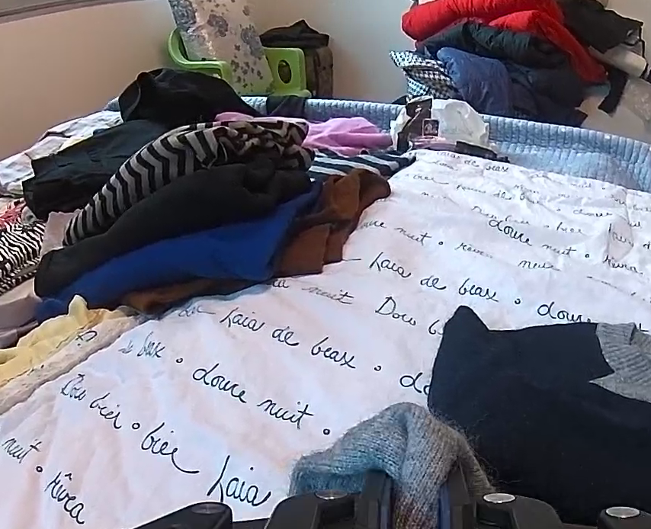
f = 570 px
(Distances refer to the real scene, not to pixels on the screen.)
The direct distance between point (278, 91) and point (455, 37) works out to 87.4 centimetres.
Point (306, 365) lies at a distance from point (216, 174) of about 20.6 centimetres.
Point (455, 37) lies at roughly 181.3 centimetres from the camera.
The camera is separated from point (394, 483) by 11.6 centimetres.
Of point (479, 89) and point (278, 91), the one with the larger depth is point (278, 91).
